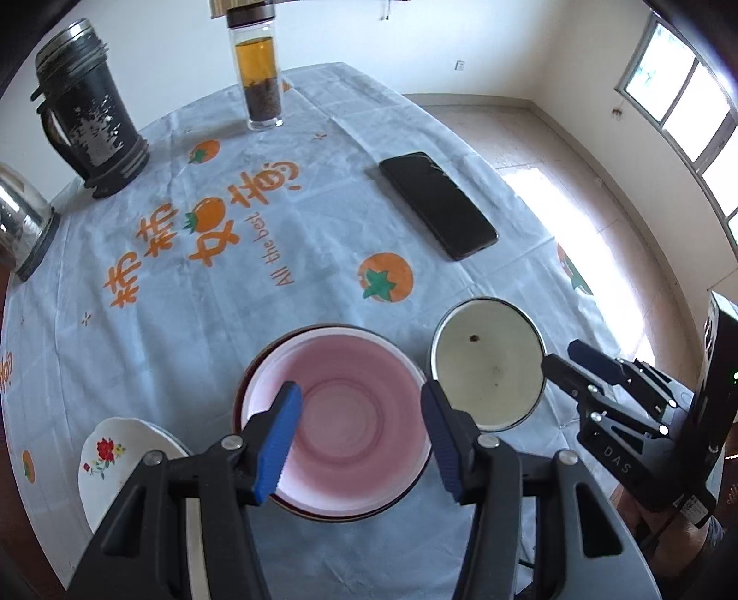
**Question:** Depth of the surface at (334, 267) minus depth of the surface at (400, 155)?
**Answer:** About -70 millimetres

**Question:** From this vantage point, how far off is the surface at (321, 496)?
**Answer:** About 147 millimetres

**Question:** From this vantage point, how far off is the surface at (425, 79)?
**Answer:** About 1577 millimetres

